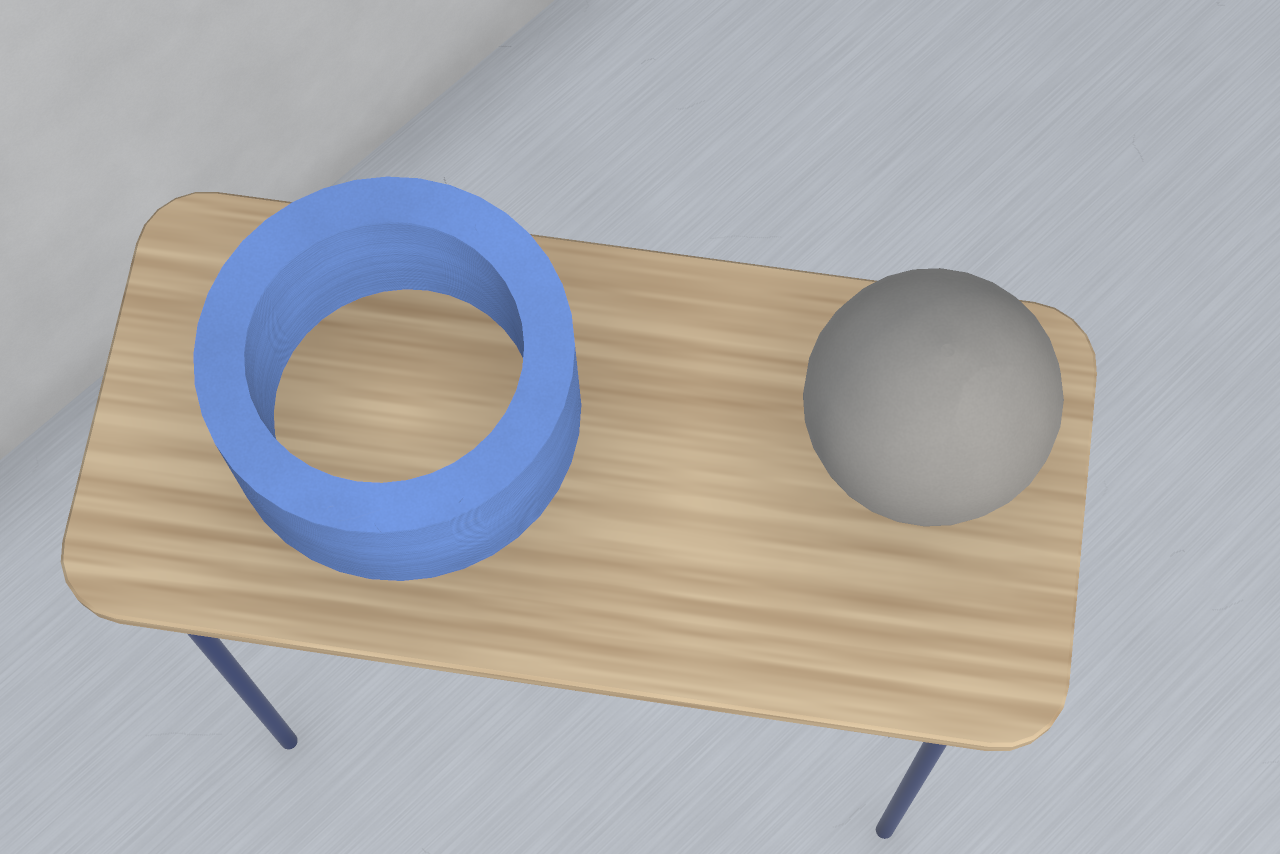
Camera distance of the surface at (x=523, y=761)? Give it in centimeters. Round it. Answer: Roughly 85cm
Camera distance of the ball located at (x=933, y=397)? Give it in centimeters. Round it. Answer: Roughly 57cm
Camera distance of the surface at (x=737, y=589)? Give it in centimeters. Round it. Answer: Roughly 62cm
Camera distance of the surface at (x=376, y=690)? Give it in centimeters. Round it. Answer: Roughly 86cm
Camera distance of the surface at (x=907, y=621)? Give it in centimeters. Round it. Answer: Roughly 62cm
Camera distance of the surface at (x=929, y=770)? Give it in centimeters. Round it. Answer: Roughly 70cm
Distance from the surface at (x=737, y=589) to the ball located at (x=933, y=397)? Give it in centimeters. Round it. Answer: Roughly 9cm
